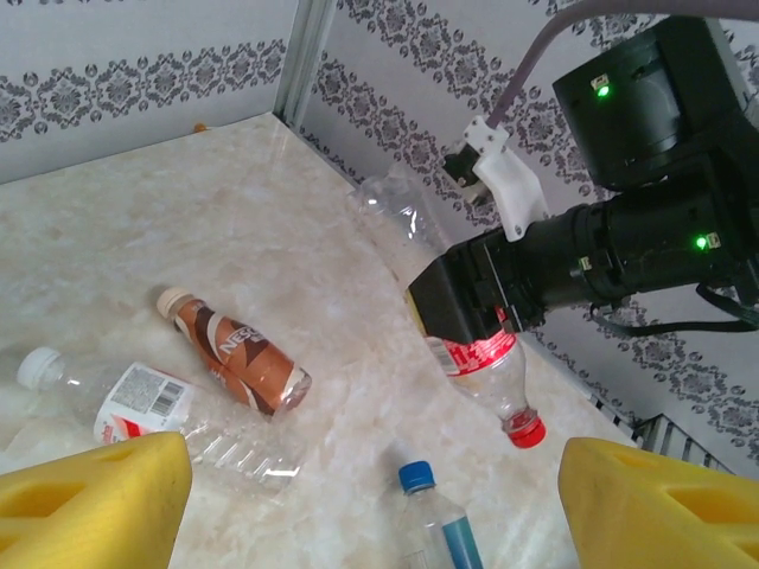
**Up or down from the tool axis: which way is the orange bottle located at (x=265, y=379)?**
down

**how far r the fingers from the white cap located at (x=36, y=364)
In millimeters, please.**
approx. 363 mm

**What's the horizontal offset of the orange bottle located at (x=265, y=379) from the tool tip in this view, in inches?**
left: 3.7 in

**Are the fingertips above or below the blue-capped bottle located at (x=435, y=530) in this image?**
above

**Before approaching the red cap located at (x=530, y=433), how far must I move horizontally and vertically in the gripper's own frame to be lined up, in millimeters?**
right: 124 mm, down: 193 mm

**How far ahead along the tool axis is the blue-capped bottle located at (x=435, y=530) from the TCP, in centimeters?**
approx. 20.7 cm

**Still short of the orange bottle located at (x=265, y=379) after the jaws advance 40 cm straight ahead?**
no

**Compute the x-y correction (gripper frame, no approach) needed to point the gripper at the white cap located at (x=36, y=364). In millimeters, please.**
left: 257 mm, down: 134 mm

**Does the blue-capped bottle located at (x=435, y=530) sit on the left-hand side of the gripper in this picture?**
no

